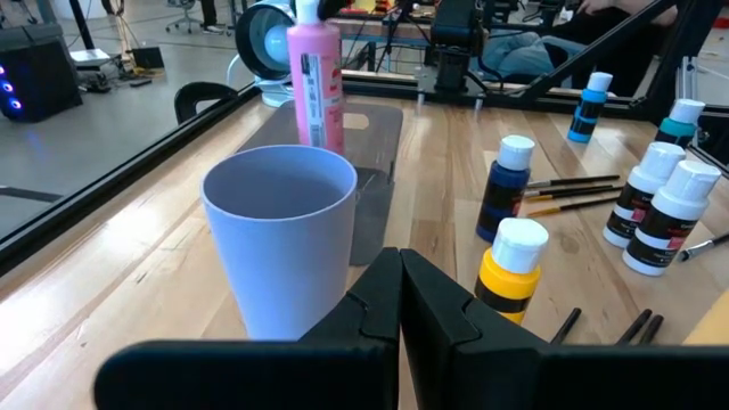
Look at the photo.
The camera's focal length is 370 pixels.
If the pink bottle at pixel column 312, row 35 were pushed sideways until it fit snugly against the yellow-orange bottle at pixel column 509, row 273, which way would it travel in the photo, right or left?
right
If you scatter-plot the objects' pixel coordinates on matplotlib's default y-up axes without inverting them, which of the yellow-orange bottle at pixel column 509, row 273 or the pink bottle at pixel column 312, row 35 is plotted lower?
the pink bottle
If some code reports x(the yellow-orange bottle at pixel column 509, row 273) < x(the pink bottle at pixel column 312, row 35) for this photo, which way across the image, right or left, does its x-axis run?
left
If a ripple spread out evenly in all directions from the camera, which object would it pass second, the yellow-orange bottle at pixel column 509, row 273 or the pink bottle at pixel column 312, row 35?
the pink bottle
